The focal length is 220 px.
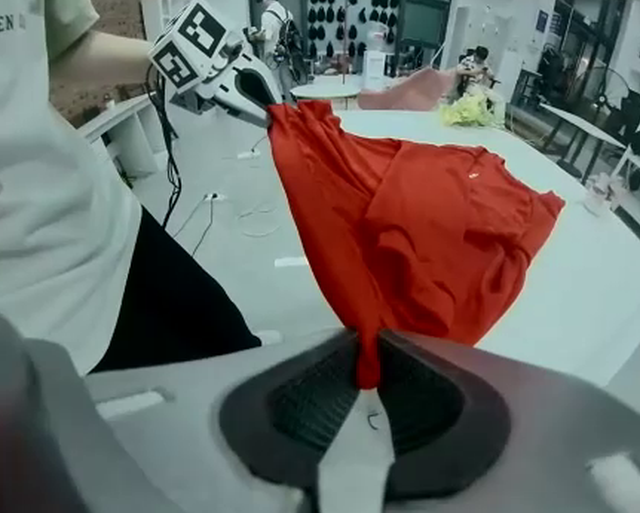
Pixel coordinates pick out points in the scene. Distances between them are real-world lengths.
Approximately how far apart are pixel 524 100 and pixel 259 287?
19.762 ft

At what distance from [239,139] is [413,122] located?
239.9 centimetres

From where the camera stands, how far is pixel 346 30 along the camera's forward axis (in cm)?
273.9

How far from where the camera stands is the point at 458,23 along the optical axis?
209.4cm

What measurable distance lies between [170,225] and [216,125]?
2009 mm

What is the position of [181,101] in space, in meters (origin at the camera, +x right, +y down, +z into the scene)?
(-0.201, -0.200, 0.252)

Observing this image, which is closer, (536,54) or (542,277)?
(542,277)

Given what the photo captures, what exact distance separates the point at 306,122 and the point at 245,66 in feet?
0.393

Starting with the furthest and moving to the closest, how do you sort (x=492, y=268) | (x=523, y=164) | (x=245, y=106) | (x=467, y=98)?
(x=467, y=98), (x=523, y=164), (x=245, y=106), (x=492, y=268)

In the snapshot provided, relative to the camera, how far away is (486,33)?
195.7cm

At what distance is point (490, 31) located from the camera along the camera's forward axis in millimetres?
1915

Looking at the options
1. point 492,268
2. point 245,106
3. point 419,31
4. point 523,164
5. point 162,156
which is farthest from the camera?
point 419,31

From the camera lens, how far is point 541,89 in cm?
257.4

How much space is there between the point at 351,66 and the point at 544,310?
4676 millimetres

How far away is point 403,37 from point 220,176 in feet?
13.271

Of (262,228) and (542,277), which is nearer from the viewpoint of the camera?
(542,277)

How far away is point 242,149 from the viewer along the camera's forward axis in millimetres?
2175

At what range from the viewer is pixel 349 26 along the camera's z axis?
2674 millimetres

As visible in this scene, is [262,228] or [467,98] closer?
[467,98]

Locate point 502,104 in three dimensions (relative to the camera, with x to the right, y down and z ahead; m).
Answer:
(2.711, -2.264, 2.205)

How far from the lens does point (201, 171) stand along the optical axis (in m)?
1.984

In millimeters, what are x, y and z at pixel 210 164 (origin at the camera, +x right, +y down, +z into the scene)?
(-1110, -861, 2055)

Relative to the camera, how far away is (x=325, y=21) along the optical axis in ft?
8.669
